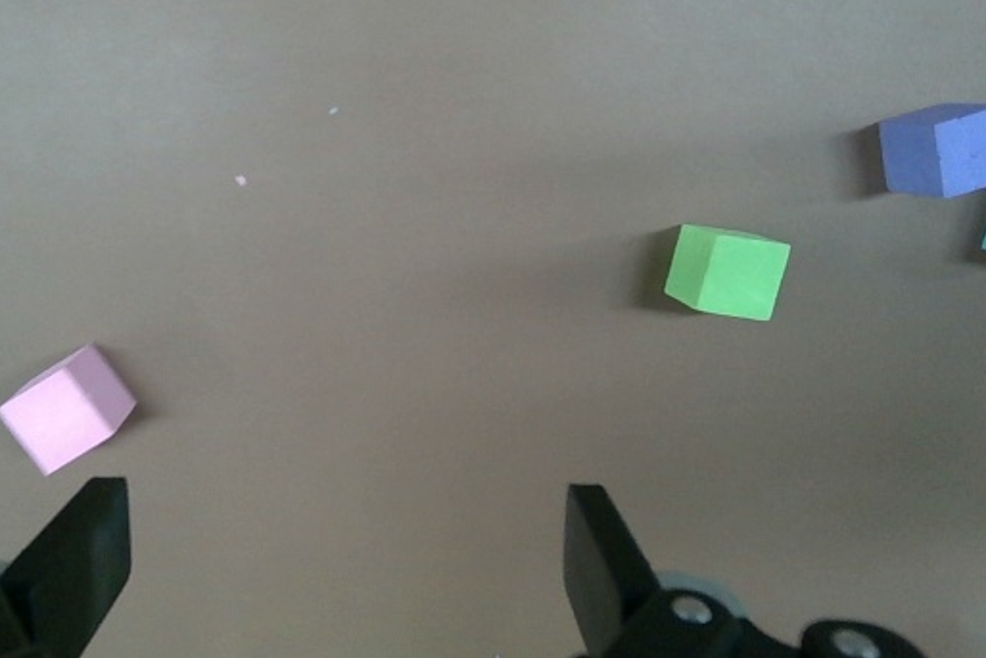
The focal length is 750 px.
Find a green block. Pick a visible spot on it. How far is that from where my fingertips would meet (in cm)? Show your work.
Where the fingertips would meet: pixel (348, 521), depth ~ 16.4 cm
Green block: pixel (727, 271), depth ~ 55.1 cm
Forward = object depth - fingertip depth = 55.1 - 16.4 = 38.7 cm
Right of the fingertips ~ 25.8 cm
Down from the fingertips ~ -3.9 cm
Distance = sqrt(forward**2 + right**2 + down**2) = sqrt(38.7**2 + 25.8**2 + (-3.9)**2) = 46.7 cm
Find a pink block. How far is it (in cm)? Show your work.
Position in the image: (75, 403)
Edge pixels: (42, 374), (94, 446)
Apparent size = sqrt((94 - 42)**2 + (446 - 374)**2) = 89 px
Real size ~ 6.5 cm
Distance = focal length * real size / apparent size = 750 * 6.5 / 89 = 54.8 cm
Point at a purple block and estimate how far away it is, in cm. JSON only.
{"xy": [946, 146], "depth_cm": 54.4}
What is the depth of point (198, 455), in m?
0.61
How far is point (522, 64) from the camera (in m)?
0.58
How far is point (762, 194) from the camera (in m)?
0.61
